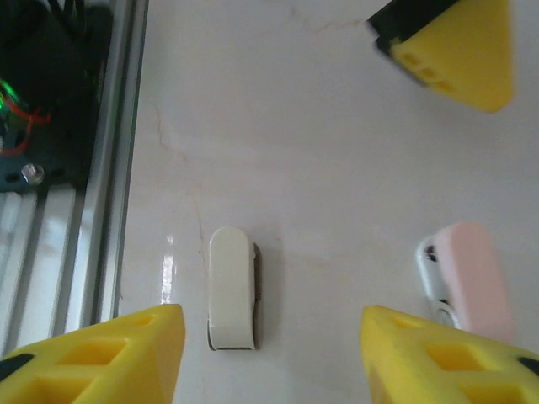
Operator: Is the cream block within a radius of 2 inches around the gripper fingertips? Write 1 for yes and 0 for no.
Robot: 0
